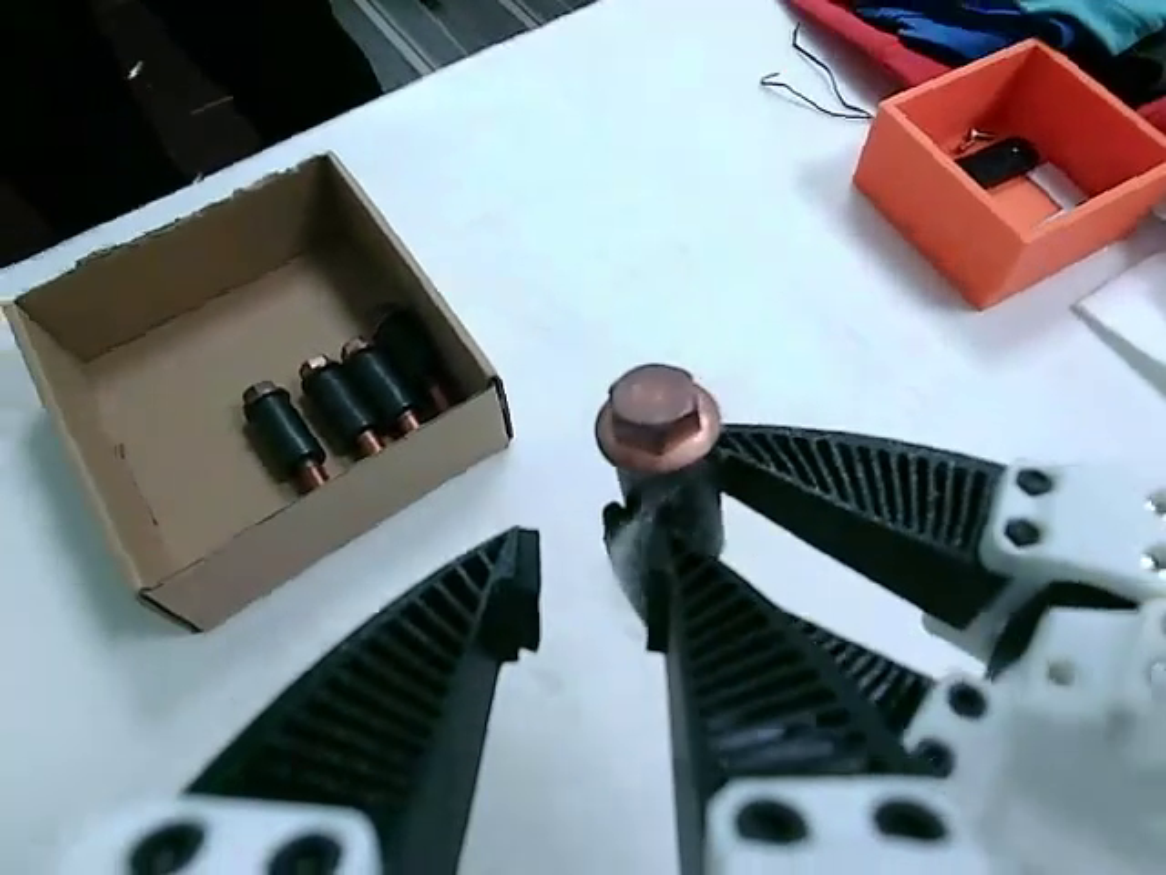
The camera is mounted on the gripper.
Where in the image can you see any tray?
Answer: (948, 203)
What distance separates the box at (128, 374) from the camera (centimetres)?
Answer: approximately 40.1 centimetres
